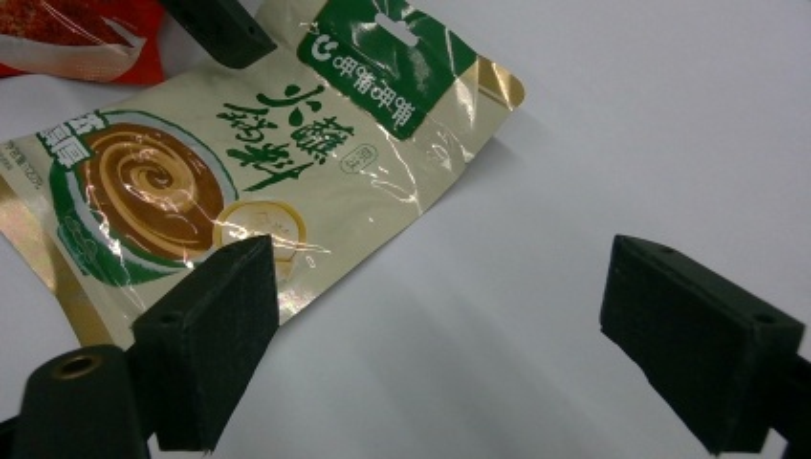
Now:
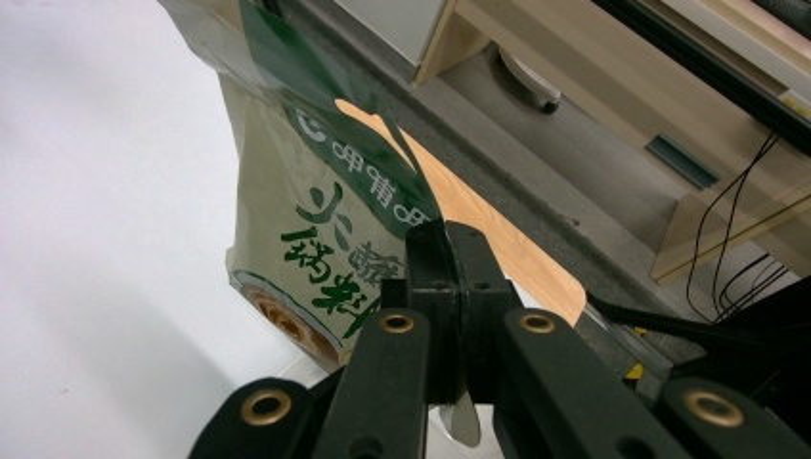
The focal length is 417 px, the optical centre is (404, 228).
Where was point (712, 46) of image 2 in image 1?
out of view
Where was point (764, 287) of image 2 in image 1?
out of view
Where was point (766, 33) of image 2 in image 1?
out of view
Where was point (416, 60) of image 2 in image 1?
out of view
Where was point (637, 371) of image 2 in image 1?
out of view
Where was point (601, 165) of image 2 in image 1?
out of view
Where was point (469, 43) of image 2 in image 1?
out of view
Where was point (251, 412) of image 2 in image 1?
on the gripper
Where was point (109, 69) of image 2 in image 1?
out of view
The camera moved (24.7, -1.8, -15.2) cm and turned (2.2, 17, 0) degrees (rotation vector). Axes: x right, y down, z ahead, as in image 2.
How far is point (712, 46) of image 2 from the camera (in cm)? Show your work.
Match in image 1: out of view, so can't triangulate
Depth by eye ≈ 104.7 cm
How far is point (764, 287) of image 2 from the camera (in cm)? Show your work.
Match in image 1: out of view, so can't triangulate
Depth by eye ≈ 139.2 cm
